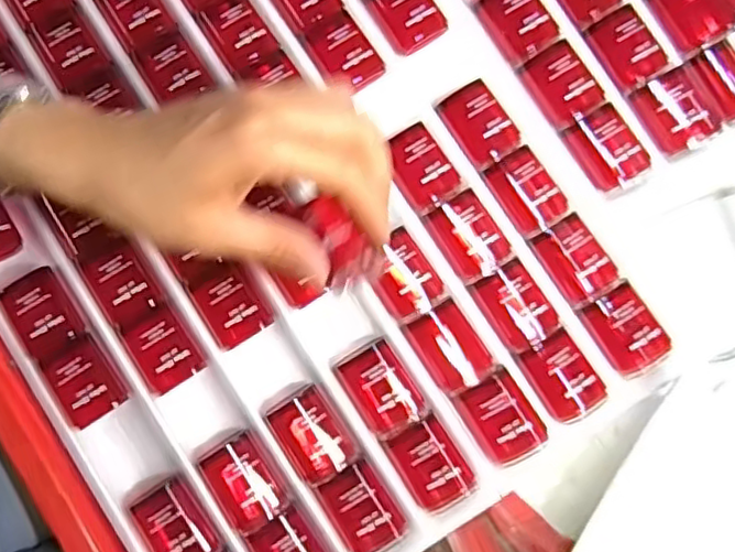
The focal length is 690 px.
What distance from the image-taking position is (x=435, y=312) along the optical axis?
0.37 meters

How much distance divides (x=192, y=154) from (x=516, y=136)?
0.20 metres

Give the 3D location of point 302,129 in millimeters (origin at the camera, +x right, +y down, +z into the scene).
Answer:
(-26, -56, 259)

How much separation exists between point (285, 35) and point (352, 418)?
20.8 centimetres

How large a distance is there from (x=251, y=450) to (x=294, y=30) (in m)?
0.22

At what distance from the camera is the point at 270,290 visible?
35.8 centimetres

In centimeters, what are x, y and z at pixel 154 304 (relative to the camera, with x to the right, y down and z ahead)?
(-11.0, 1.5, 34.3)

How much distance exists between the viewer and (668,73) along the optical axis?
0.41 m

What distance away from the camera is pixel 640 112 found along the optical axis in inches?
16.28

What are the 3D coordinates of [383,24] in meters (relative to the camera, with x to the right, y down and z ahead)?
(0.007, -0.140, 0.384)

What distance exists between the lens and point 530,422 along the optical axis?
369 mm

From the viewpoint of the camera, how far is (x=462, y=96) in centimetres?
38.1

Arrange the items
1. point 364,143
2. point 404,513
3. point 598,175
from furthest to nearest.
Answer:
point 598,175, point 404,513, point 364,143

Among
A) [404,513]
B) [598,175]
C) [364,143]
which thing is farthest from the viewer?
[598,175]

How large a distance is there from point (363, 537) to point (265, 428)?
0.07 meters

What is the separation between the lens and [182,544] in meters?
0.33

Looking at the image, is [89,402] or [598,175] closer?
[89,402]

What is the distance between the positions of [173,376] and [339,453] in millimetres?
91

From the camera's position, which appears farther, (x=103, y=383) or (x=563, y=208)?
(x=563, y=208)

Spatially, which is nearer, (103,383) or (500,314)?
(103,383)

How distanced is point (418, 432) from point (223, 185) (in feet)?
0.56

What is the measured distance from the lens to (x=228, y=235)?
0.27 metres

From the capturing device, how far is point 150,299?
0.34 metres
